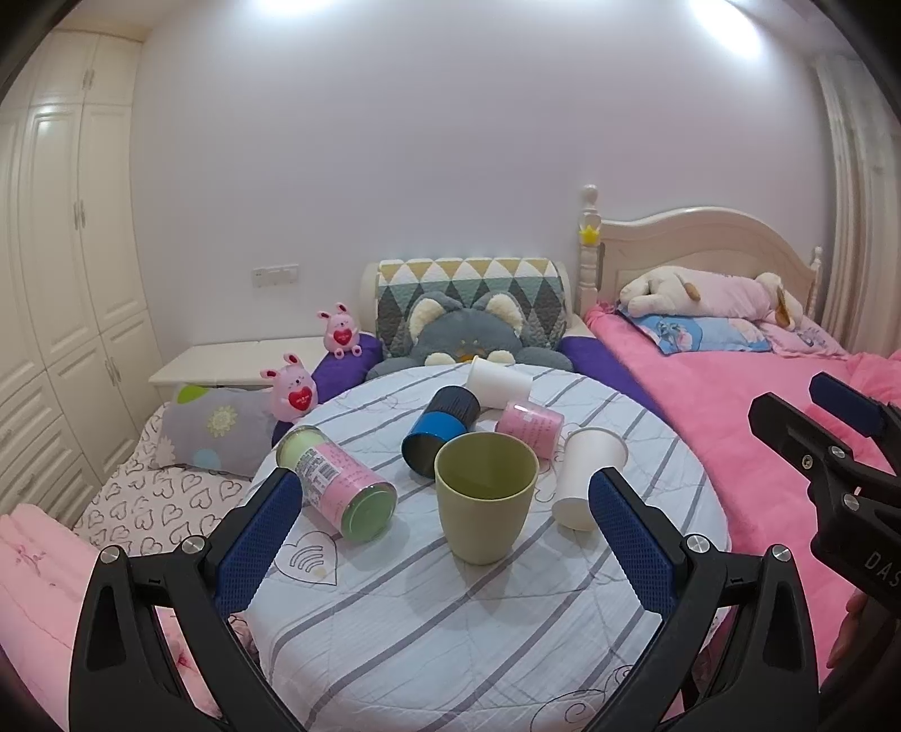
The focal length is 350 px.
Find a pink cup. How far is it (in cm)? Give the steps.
Position in the image: (536, 425)
Edges: (503, 412), (558, 439)
Apparent span = sqrt((558 - 503)**2 + (439 - 412)**2) = 61 px
Actual span ~ 6.9 cm
Depth = focal length * actual span / apparent span = 350 * 6.9 / 61 = 39.6 cm
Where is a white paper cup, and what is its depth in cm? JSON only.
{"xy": [592, 448], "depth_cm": 30.9}
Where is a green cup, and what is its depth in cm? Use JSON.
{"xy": [486, 473], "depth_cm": 29.3}
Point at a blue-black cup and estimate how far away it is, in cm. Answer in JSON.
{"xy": [451, 410], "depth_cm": 39.1}
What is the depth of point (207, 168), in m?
1.082
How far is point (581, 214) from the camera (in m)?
1.159
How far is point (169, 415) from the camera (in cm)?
99.6
